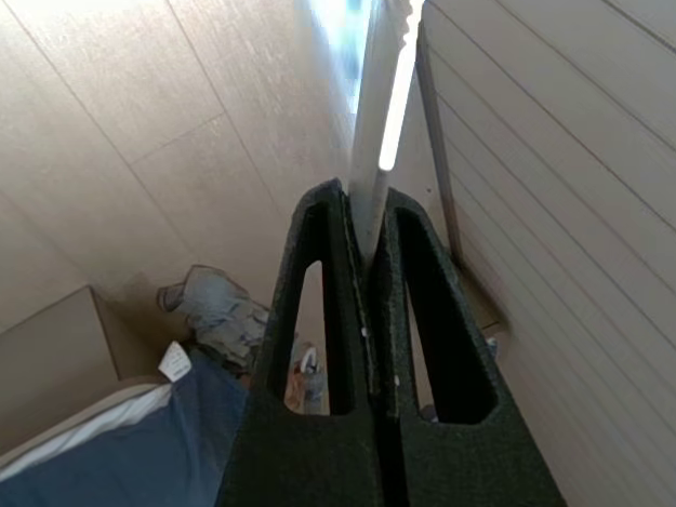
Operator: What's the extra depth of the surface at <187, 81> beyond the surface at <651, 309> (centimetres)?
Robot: Estimated 16.6 centimetres.
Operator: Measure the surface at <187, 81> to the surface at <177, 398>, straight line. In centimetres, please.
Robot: My estimate is 53.9 centimetres.
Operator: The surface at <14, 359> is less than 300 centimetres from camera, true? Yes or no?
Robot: Yes.
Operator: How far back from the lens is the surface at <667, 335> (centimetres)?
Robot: Around 98.4 centimetres.
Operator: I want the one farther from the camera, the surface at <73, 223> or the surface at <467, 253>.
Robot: The surface at <467, 253> is the farther one.
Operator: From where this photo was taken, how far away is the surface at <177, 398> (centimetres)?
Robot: It's 118.8 centimetres away.
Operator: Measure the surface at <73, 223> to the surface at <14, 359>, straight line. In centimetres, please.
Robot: About 31.5 centimetres apart.
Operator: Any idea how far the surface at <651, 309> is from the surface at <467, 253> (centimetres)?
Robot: Approximately 75.5 centimetres.
